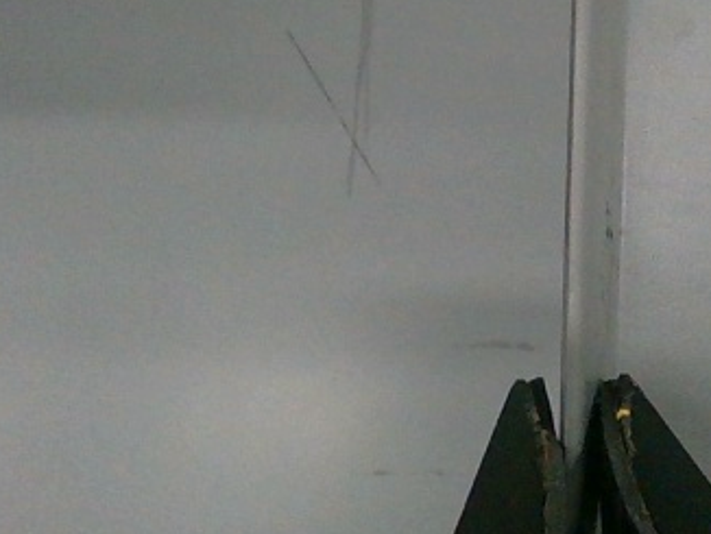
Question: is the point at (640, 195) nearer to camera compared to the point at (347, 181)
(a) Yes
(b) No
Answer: (a) Yes

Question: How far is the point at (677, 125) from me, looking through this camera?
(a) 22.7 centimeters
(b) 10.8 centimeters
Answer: (b) 10.8 centimeters

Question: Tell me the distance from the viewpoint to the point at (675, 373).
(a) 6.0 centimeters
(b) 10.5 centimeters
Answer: (b) 10.5 centimeters

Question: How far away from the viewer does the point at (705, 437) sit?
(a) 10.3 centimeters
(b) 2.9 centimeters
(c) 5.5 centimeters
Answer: (a) 10.3 centimeters

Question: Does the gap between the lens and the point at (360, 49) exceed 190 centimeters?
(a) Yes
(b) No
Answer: (b) No

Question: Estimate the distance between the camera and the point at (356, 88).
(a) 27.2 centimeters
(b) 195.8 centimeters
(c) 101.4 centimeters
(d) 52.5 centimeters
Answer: (c) 101.4 centimeters

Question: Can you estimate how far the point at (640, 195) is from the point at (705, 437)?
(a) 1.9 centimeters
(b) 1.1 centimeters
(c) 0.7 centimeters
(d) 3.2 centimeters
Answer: (d) 3.2 centimeters

